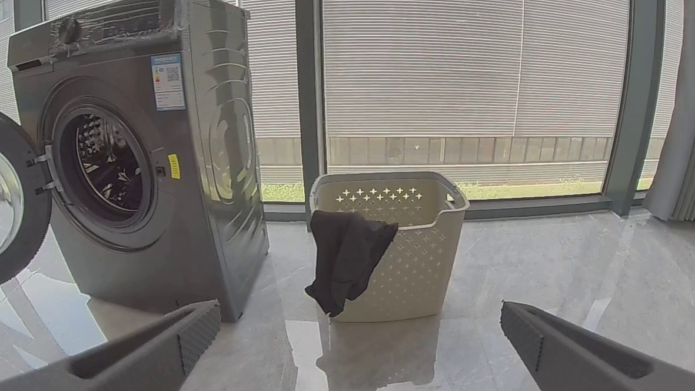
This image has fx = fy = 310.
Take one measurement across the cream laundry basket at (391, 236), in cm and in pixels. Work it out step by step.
True span: about 42.3 cm
Endpoints: (388, 171), (395, 320)
Apparent span = sqrt((395 - 388)^2 + (320 - 171)^2) = 149 px
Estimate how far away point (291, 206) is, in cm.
132.2
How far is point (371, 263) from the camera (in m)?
0.671
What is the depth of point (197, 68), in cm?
58.1
